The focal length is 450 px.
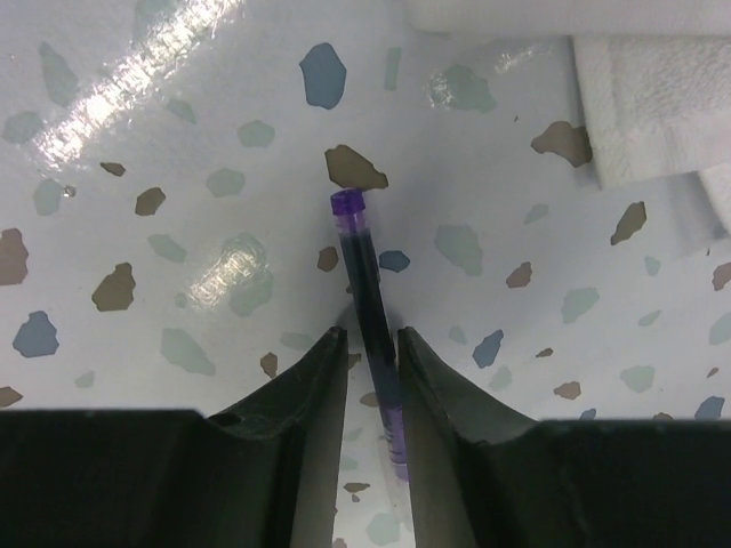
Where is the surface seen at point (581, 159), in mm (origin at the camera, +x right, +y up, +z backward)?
(62, 36, -133)

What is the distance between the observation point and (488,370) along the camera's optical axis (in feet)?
0.54

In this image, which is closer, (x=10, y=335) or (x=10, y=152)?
(x=10, y=152)

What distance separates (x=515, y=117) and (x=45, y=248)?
142 mm

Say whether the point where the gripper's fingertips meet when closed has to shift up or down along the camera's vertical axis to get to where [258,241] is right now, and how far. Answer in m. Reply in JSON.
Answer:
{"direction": "up", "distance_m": 0.030}

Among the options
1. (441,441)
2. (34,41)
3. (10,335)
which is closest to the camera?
(441,441)

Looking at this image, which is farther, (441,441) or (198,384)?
(198,384)

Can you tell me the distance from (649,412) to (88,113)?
22.0 centimetres

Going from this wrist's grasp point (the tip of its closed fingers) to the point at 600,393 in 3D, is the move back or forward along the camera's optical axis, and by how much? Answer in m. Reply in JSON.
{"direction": "forward", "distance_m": 0.024}

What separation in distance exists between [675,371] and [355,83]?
0.16 metres

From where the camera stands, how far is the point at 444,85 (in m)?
0.12

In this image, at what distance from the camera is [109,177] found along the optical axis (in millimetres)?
124

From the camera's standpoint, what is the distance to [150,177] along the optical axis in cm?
12.5

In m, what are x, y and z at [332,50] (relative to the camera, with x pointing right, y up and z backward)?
(-0.011, 0.060, -0.115)

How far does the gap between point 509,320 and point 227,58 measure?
11.7 cm

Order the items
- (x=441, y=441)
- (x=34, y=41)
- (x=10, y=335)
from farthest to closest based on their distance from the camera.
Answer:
(x=10, y=335), (x=34, y=41), (x=441, y=441)

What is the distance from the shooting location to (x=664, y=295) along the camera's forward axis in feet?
0.51

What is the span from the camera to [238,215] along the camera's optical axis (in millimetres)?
132

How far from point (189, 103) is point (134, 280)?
56 millimetres

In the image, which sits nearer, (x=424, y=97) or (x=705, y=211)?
(x=424, y=97)

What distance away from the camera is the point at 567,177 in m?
0.14

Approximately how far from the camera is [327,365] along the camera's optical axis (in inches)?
4.18

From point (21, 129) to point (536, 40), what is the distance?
5.43 inches

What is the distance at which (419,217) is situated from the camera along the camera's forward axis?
0.14 metres

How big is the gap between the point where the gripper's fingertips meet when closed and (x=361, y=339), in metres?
0.005

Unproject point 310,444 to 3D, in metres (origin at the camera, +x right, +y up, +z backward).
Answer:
(-0.011, -0.028, -0.077)

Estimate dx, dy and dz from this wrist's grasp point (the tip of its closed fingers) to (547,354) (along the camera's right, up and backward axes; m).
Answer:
(0.064, -0.009, -0.014)
